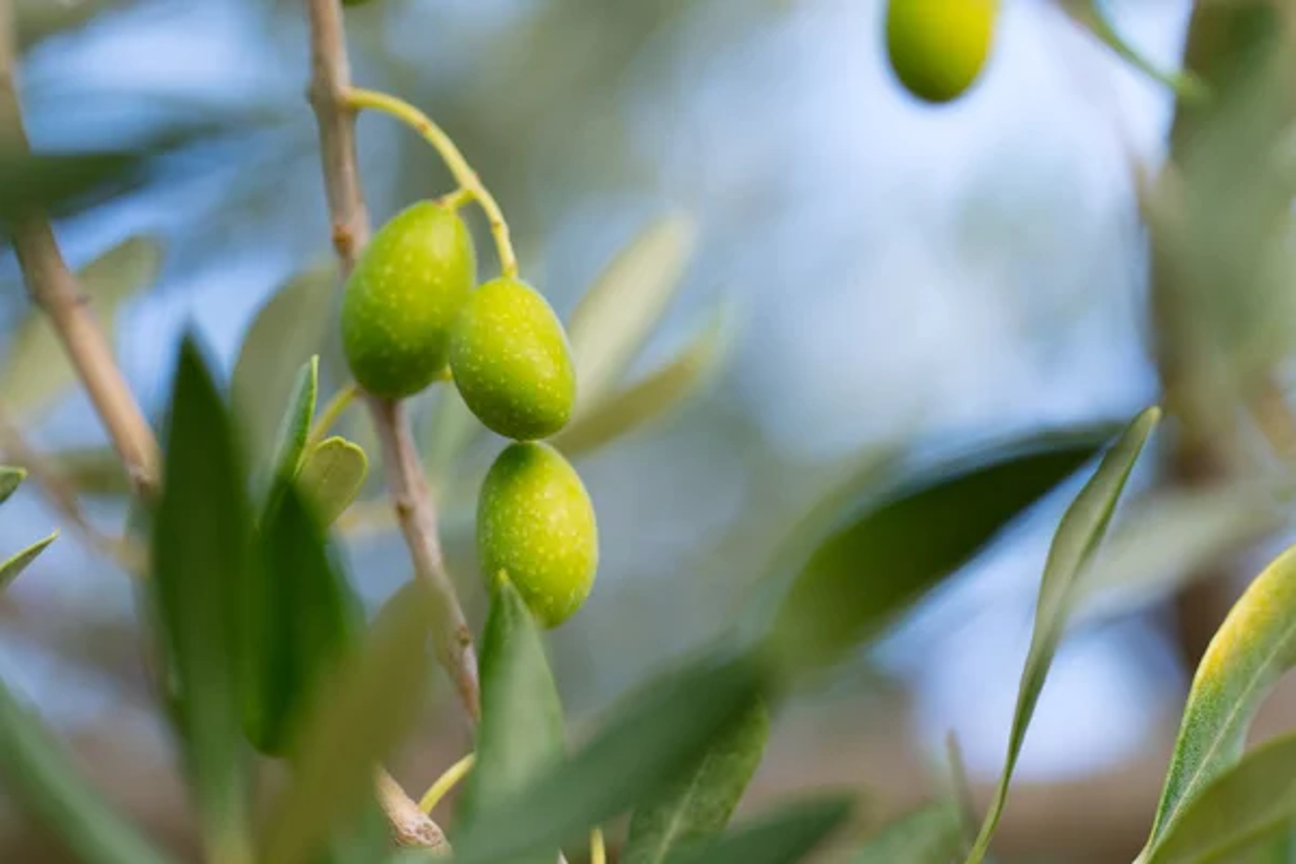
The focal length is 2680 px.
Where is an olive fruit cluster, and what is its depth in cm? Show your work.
Location: (493, 383)
Edges: (394, 219), (584, 599)
Span in pixels = √((584 − 394)² + (599 − 219)²) = 425 px
Physical span ≈ 4.7 cm
Distance from the camera = focal length × physical span / span in pixels = 2680 × 4.7 / 425 = 29.6 cm
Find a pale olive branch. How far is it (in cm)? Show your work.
Location: (450, 160)
Edges: (357, 87), (517, 275)
Span in pixels = √((517 − 357)² + (275 − 87)²) = 247 px
Physical span ≈ 2.8 cm
Distance from the camera = focal length × physical span / span in pixels = 2680 × 2.8 / 247 = 30.4 cm
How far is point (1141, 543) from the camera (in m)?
0.45
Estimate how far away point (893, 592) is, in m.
0.21
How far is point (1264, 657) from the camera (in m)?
0.27
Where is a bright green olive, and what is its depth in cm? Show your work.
Location: (407, 301)
Edges: (374, 394), (439, 206)
Span in pixels = √((439 − 374)² + (394 − 206)²) = 199 px
Physical span ≈ 2.2 cm
Distance from the camera = focal length × physical span / span in pixels = 2680 × 2.2 / 199 = 29.6 cm
